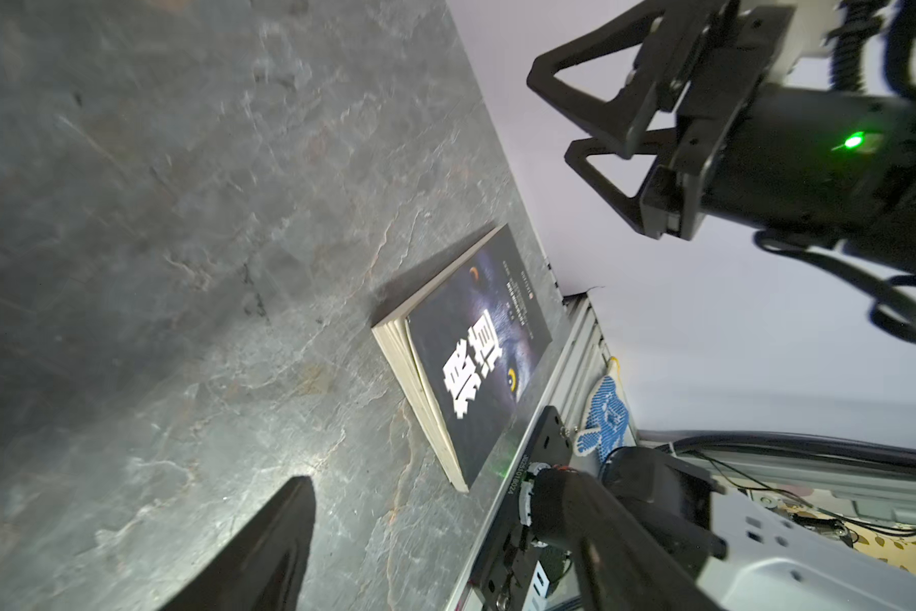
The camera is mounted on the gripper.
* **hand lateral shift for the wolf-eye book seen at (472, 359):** Right: 36 mm.
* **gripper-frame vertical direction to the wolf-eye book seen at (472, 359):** Down.
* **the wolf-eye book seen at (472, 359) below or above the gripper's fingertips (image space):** Above.
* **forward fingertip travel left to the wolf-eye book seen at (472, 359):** 180 mm.
